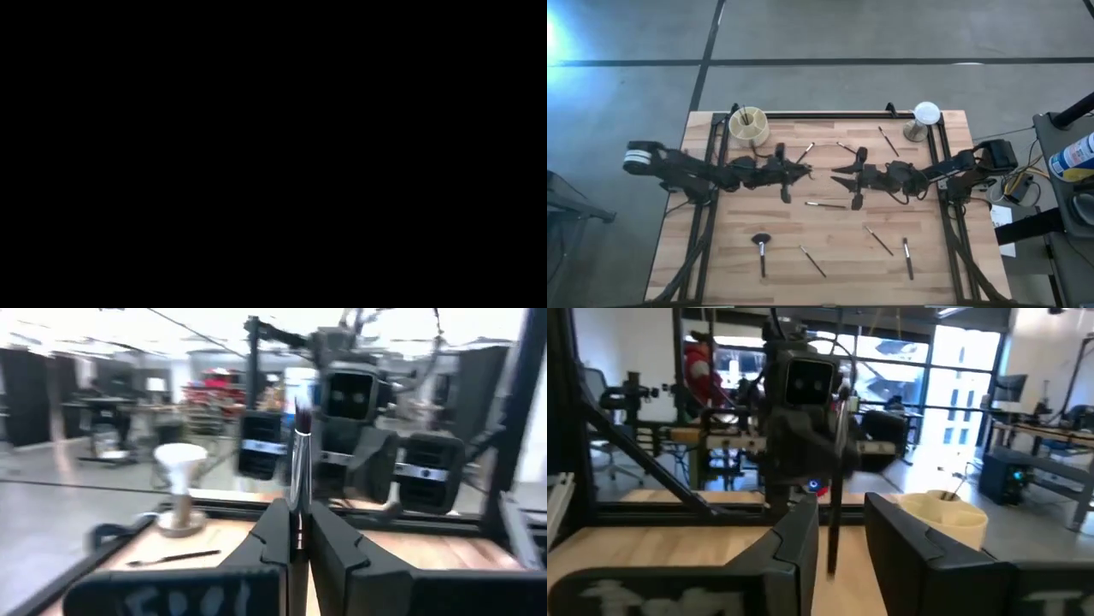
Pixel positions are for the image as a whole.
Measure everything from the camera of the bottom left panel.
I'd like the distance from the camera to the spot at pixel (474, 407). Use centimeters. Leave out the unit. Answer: 318.5
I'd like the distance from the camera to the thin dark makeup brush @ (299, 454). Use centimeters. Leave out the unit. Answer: 10.4
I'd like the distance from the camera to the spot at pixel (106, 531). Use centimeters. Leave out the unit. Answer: 52.1
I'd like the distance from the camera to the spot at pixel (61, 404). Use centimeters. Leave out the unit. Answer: 442.2
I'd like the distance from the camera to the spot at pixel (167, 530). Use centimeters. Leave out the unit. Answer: 55.8
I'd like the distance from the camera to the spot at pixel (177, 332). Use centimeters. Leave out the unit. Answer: 449.5
